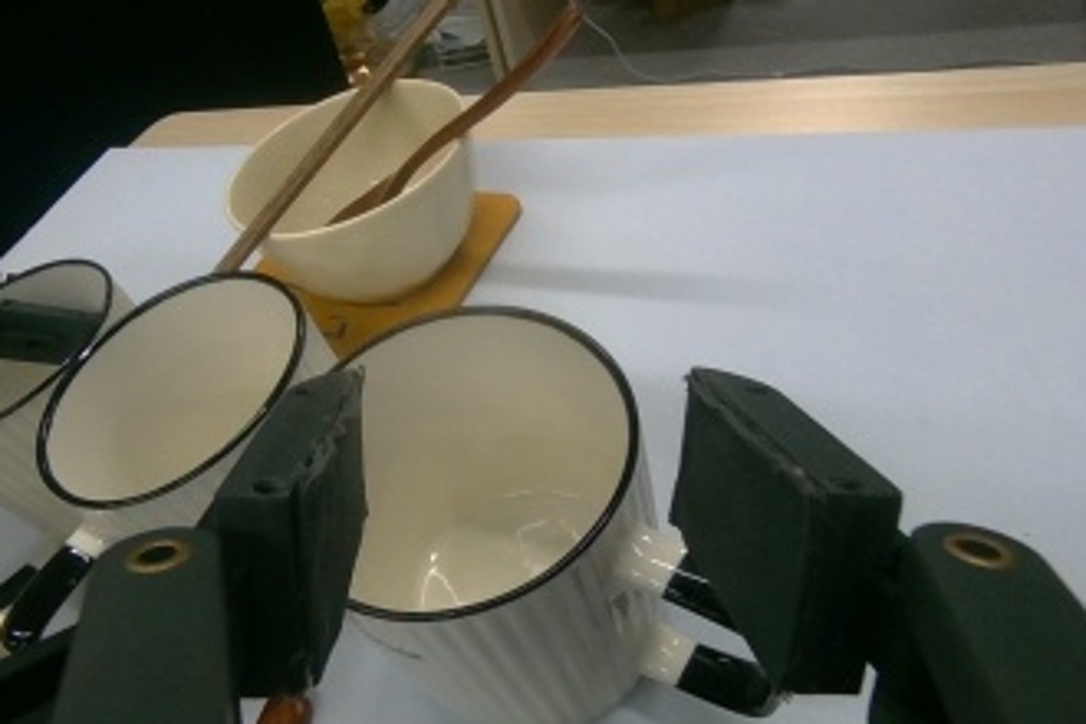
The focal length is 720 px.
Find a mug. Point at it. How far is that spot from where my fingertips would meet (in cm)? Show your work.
Where the fingertips would meet: at (516, 414), depth ≈ 11.2 cm
Mug: at (531, 511), depth ≈ 24.7 cm
Ahead = object depth - fingertip depth = 24.7 - 11.2 = 13.5 cm
Right of the fingertips ≈ 1.6 cm
Down from the fingertips ≈ 4.1 cm
Straight-line distance = √(ahead² + right² + down²) = √(13.5² + 1.6² + 4.1²) = 14.2 cm
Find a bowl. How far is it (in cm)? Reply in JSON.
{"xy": [366, 258], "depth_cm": 30.4}
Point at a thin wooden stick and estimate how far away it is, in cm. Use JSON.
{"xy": [268, 212], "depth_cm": 30.2}
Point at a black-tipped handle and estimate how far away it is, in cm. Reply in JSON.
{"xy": [47, 594], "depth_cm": 18.8}
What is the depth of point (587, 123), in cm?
45.2
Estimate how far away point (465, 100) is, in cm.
33.1
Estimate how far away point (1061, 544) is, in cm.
20.0
